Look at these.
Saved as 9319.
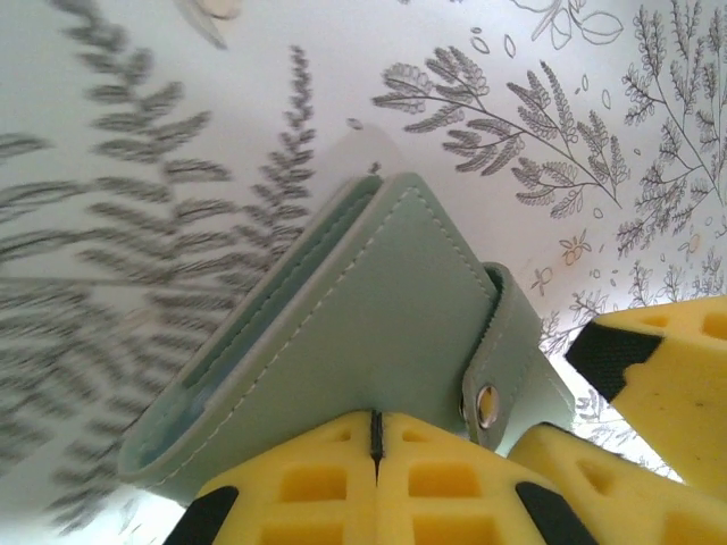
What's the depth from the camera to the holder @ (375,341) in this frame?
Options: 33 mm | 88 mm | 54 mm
88 mm
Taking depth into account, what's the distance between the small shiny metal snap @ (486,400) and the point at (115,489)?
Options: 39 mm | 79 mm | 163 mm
79 mm
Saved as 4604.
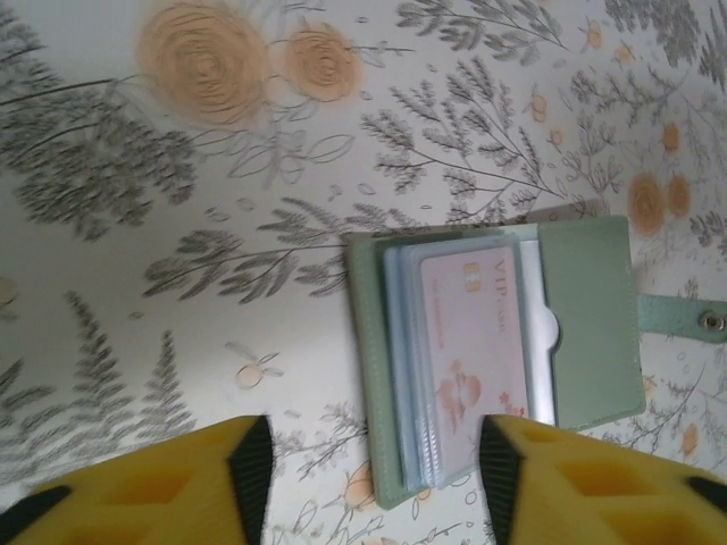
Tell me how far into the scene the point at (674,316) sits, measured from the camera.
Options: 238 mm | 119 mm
238 mm
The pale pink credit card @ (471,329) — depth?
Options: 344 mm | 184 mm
184 mm
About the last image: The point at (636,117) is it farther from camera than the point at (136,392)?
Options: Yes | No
Yes
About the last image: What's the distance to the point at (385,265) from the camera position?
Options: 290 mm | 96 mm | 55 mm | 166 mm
166 mm
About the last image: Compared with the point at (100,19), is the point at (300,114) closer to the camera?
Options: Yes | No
No
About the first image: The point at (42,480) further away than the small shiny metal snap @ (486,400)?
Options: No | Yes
No
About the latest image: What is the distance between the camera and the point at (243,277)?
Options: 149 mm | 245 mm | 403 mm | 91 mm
149 mm
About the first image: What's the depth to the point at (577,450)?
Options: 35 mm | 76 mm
76 mm
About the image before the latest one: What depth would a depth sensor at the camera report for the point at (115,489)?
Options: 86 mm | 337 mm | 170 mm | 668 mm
86 mm
